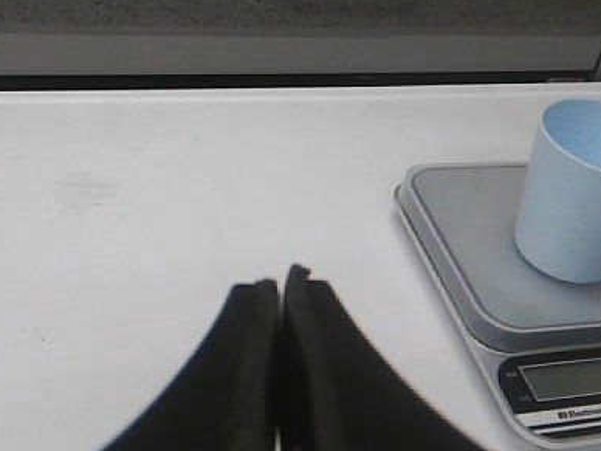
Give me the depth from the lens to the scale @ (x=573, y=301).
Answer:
The camera is 427 mm from the scale @ (x=573, y=301).
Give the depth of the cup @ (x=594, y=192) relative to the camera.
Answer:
Looks like 388 mm.
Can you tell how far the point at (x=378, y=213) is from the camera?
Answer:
Approximately 524 mm.
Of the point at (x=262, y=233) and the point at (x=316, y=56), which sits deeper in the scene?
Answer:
It would be the point at (x=316, y=56).
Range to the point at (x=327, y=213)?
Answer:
517 mm from the camera.
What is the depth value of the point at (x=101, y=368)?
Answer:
Its depth is about 396 mm.
